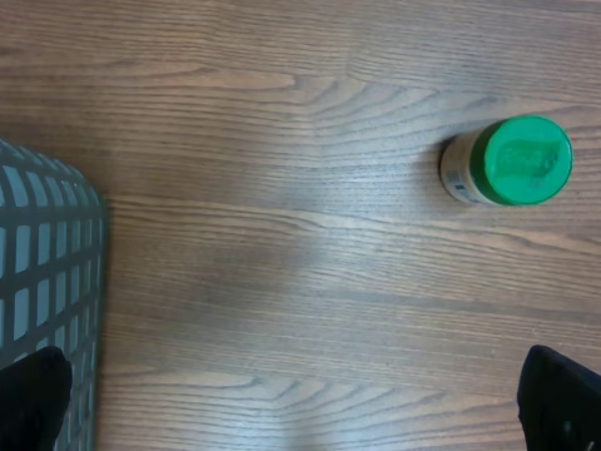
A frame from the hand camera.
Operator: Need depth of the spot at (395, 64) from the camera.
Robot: 0.375 metres
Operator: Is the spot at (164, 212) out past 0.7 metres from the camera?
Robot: Nope
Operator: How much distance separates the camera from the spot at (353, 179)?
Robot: 0.381 metres
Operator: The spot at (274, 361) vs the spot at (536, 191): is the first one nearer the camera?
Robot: Nope
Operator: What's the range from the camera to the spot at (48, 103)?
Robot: 0.363 metres
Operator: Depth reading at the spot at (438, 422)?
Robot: 0.403 metres
